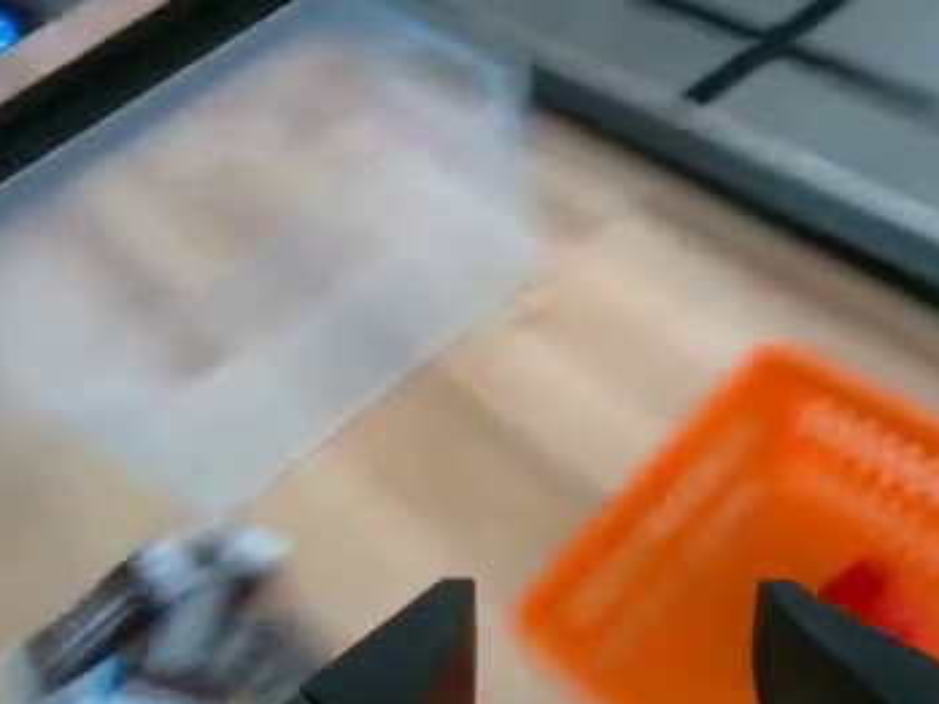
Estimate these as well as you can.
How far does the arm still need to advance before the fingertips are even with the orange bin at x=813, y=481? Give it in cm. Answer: 15.8 centimetres
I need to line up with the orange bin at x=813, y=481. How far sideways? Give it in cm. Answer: Right: 7.0 centimetres
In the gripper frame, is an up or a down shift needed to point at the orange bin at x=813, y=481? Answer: Down
